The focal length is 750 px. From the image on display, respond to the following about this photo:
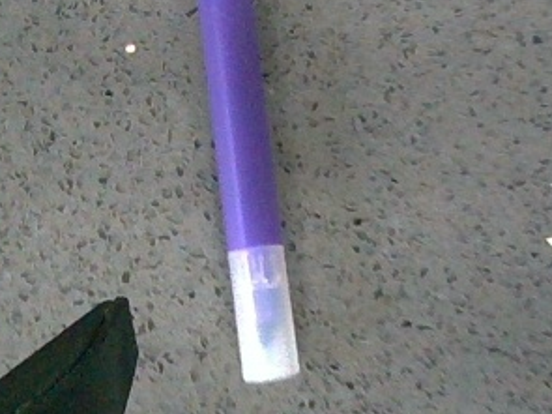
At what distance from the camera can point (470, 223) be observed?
0.21m

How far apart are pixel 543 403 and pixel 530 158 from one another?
0.235 feet

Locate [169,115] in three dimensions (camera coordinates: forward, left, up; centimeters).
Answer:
(21.4, 3.0, 2.6)

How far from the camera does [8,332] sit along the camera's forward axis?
20.2 centimetres

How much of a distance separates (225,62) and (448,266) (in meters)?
0.09

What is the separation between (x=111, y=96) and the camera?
0.701 feet

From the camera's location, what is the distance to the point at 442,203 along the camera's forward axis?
0.21 m

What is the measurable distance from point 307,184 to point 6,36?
3.67 inches

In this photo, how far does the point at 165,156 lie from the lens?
0.21m

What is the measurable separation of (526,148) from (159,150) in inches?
4.25

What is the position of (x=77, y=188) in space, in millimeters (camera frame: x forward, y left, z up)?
(209, 53, 5)

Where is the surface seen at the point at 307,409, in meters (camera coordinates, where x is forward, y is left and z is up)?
(0.204, -0.009, -0.054)

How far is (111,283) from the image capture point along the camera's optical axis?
0.21m

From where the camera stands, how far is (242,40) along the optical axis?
8.20 inches

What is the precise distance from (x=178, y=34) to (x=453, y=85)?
83 mm

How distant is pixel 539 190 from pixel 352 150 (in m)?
0.06

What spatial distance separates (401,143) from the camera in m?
0.22

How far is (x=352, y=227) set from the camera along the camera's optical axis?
213mm
